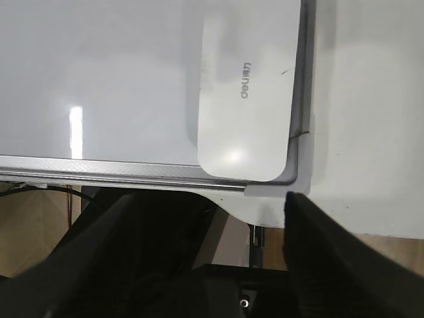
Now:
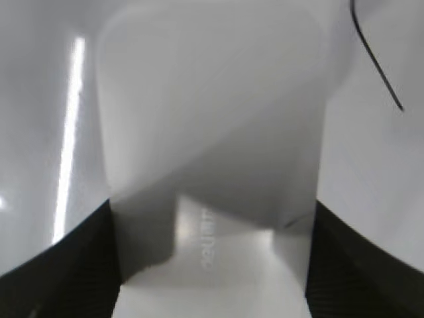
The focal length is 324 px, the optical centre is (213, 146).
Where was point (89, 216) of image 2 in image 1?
on the gripper
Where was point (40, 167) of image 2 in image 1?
out of view
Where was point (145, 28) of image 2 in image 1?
out of view
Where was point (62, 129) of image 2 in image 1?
out of view
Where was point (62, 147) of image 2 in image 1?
out of view
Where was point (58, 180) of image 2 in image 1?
out of view
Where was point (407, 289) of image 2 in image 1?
on the gripper
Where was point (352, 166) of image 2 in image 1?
out of view
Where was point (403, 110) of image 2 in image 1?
out of view
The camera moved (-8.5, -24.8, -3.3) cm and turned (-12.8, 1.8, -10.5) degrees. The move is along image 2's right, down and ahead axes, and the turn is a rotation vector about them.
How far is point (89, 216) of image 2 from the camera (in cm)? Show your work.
In image 1: it moves with the camera, so can't triangulate
Depth ≈ 9.8 cm
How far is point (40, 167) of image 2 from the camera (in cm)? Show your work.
In image 1: out of view, so can't triangulate
Depth ≈ 26.8 cm
